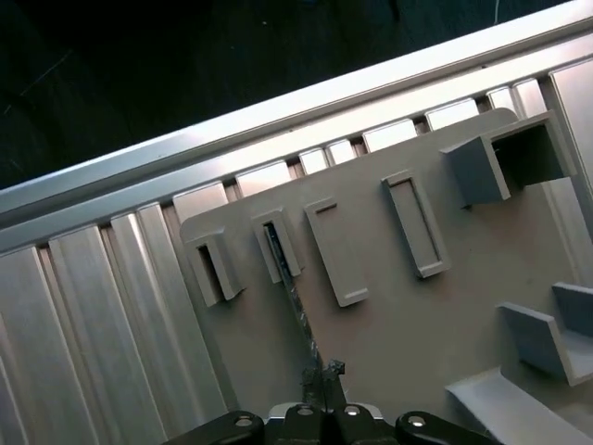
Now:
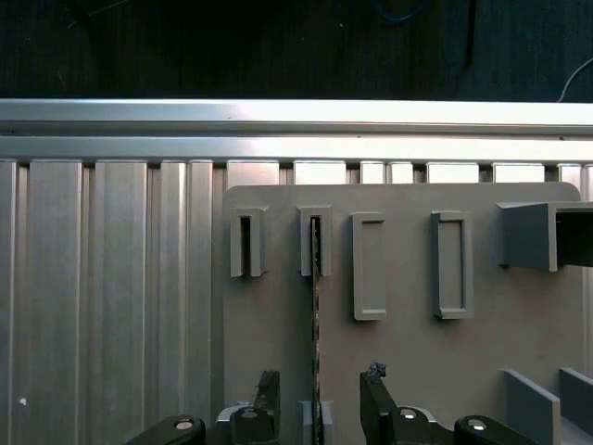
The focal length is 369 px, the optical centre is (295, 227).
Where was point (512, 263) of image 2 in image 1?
[474, 202]
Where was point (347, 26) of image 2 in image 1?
[271, 21]
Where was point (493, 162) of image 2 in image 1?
[424, 112]
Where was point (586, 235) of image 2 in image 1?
[530, 153]
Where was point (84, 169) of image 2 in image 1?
[41, 250]
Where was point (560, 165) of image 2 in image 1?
[488, 93]
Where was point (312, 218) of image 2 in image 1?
[265, 225]
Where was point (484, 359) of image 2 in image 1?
[477, 301]
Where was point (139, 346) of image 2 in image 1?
[149, 400]
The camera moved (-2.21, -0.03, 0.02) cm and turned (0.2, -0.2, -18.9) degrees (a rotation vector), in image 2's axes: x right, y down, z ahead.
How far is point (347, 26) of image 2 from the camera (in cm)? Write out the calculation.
Same point in image 1: (271, 21)
Lens distortion: small
Without the rotation = (271, 21) rotated by (-0.2, 0.2, 18.9) degrees = (340, 26)
Shift in x = 340 - 347 = -7 px, too small to triangulate
Depth ≈ 105.2 cm
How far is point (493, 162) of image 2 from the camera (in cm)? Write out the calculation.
Same point in image 1: (424, 112)
Lens distortion: small
Without the rotation = (424, 112) rotated by (-0.2, 0.2, 18.9) degrees = (455, 161)
Shift in x = 455 - 493 = -38 px
Pixels from centre = 455 - 295 = 160 px
Depth = (focal length * move right - pixels from centre * move ahead) / shift = (369 * (-2.21) - 160 * 0.02) / (-38) = (-815.49 - 3.2) / (-38) = -818.69 / (-38) = 21.5 cm
